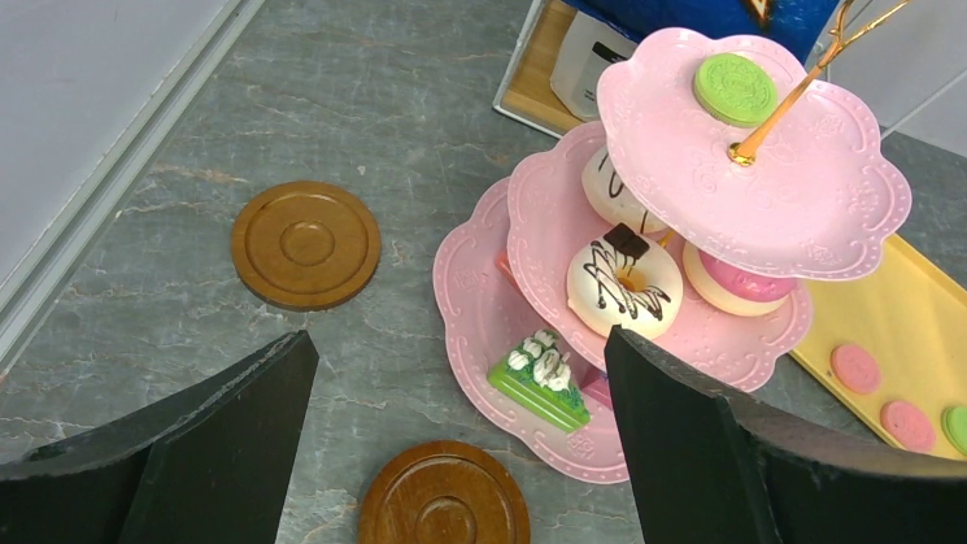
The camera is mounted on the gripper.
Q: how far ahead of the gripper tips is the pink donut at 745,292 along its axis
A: The forward offset of the pink donut at 745,292 from the gripper's fingertips along the tool axis is 12.2 cm.
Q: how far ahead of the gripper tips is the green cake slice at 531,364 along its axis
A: The forward offset of the green cake slice at 531,364 from the gripper's fingertips along the tool axis is 11.5 cm.
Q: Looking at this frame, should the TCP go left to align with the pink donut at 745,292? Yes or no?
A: no
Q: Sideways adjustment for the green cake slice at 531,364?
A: For the fingers to line up with the green cake slice at 531,364, the hand should shift 4.7 cm to the right.
